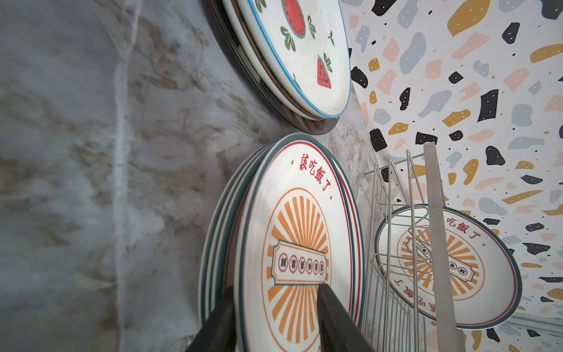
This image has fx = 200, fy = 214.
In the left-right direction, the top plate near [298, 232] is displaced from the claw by 0.02 m to the right.
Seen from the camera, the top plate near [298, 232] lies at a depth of 0.16 m.
